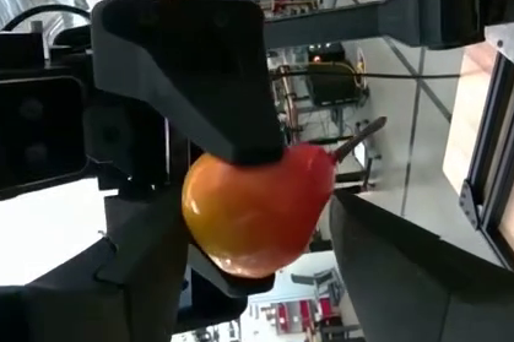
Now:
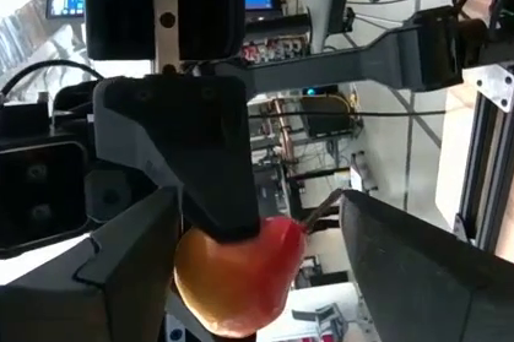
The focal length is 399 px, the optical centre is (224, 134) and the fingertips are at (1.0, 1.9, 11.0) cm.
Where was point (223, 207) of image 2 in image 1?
[239, 131]
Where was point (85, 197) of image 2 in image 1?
[83, 137]
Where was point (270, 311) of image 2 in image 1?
[291, 249]
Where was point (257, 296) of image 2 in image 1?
[275, 230]
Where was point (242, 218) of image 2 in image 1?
[260, 142]
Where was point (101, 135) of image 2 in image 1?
[99, 63]
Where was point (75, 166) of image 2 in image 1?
[73, 103]
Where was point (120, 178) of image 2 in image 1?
[121, 116]
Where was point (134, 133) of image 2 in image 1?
[137, 58]
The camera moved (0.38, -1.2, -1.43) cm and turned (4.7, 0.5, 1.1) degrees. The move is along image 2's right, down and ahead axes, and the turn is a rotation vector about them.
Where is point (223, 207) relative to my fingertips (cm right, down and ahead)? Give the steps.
In image 1: (239, 131)
Lens distortion: small
Without the rotation = (239, 131) rotated by (-4.7, -0.5, -1.1) degrees = (236, 164)
Disparity in y = 164 - 207 = -43 px
Pixels from centre = 164 - 134 = 30 px
Depth = (focal length * move down - pixels from centre * move ahead) / disparity = (399 * (-1.2) - 30 * (-1.43)) / (-43) = (-478.8 - (-42.9)) / (-43) = -435.9 / (-43) = 10.1 cm
Right of the camera = (x - centre x) * depth / focal length = (223 - 224) * 10.1 / 399 = 0.0 cm
Down from the camera = (y - centre y) * depth / focal length = (207 - 134) * 10.1 / 399 = 1.8 cm
Offset = (right, down, depth) - fingertips = (0.0, 1.8, 10.1) - (1.0, 1.9, 11.0) = (-1.0, -0.1, -0.9) cm
Between the fingers? yes
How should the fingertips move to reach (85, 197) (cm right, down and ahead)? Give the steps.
In image 1: (83, 137)
Lens distortion: small
Without the rotation = (83, 137) rotated by (-4.7, -0.5, -1.1) degrees = (79, 173)
Disparity in y = 173 - 197 = -24 px
Pixels from centre = 173 - 134 = 39 px
Depth = (focal length * move down - pixels from centre * move ahead) / disparity = (399 * (-1.2) - 39 * (-1.43)) / (-24) = (-478.8 - (-55.77)) / (-24) = -423.03 / (-24) = 17.6 cm
Right of the camera = (x - centre x) * depth / focal length = (85 - 224) * 17.6 / 399 = -6.1 cm
Down from the camera = (y - centre y) * depth / focal length = (197 - 134) * 17.6 / 399 = 2.8 cm
Offset = (right, down, depth) - fingertips = (-6.1, 2.8, 17.6) - (1.0, 1.9, 11.0) = (-7.1, 0.9, 6.6) cm
Between the fingers? no
